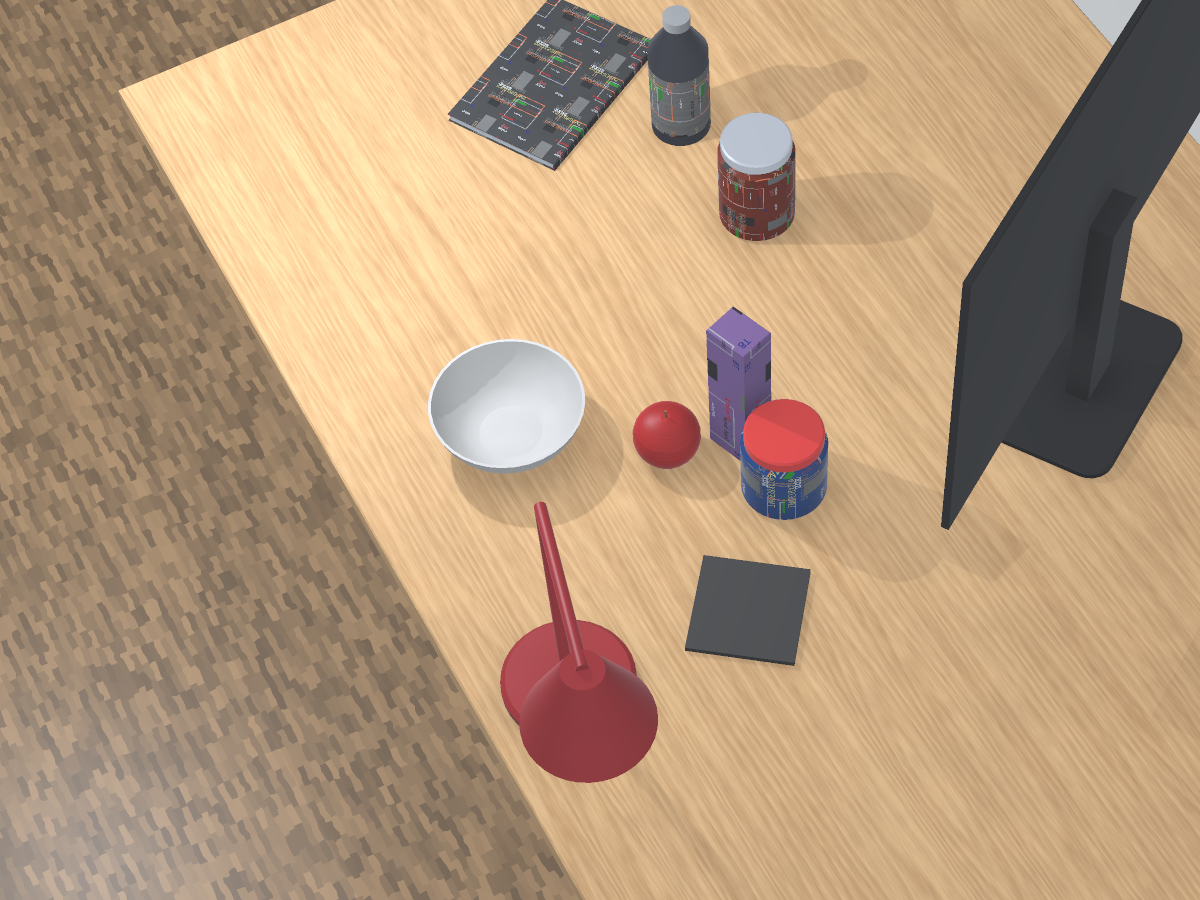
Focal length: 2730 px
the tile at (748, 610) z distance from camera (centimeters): 270
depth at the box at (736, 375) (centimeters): 268
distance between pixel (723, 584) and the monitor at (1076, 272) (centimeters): 46
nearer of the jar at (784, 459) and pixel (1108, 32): jar at (784, 459)
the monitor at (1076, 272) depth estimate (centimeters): 263
